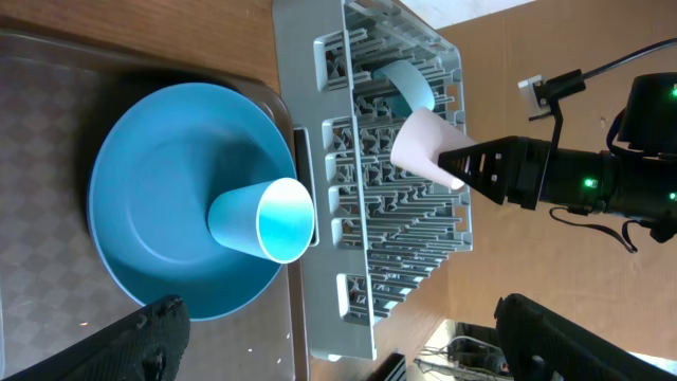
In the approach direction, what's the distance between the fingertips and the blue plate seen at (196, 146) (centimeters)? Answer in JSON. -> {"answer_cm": 24.6}
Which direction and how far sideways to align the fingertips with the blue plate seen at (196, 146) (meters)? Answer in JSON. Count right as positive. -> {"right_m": -0.140}
